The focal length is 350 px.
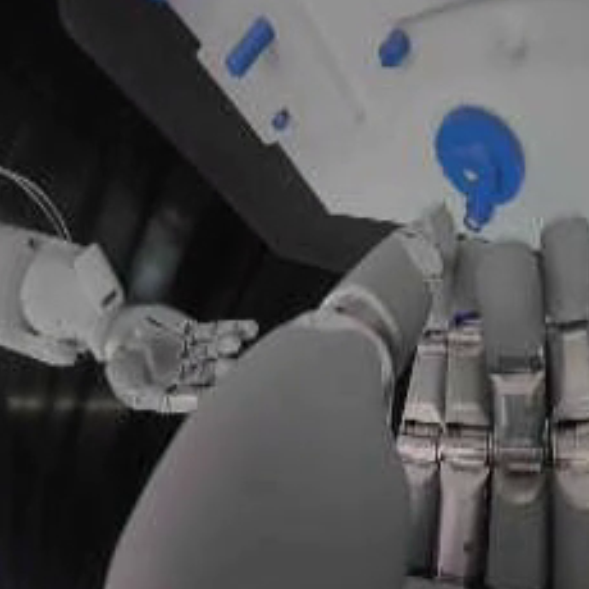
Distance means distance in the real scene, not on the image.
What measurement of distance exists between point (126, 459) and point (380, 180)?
1.179 metres

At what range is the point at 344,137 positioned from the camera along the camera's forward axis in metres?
0.298

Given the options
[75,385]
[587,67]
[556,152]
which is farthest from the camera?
[75,385]

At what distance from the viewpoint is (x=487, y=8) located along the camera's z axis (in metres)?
0.132

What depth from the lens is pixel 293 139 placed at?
14.21 inches

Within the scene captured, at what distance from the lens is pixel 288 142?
37.4cm

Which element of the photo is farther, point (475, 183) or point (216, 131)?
point (216, 131)

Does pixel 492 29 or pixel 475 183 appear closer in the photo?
pixel 492 29

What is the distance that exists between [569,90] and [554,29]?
0.028 meters

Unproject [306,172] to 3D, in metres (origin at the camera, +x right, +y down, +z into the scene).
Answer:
(0.011, -0.114, 0.403)

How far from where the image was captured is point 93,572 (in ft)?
3.663

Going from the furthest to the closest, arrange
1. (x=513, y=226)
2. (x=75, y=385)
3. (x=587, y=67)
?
(x=75, y=385), (x=513, y=226), (x=587, y=67)

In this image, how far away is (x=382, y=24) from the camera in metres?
0.182

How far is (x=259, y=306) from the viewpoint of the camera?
1143 mm

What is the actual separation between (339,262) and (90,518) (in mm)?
1189

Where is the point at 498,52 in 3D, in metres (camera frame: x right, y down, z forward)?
(0.096, -0.104, 0.145)

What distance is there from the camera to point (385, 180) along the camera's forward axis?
1.019 ft

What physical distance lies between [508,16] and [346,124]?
0.153m

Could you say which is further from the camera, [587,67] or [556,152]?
[556,152]

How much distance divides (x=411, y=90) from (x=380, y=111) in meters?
0.037

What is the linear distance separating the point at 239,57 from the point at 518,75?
172 mm

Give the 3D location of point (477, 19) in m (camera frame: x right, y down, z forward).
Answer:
(0.082, -0.114, 0.140)

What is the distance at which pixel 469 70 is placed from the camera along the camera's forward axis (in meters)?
0.166
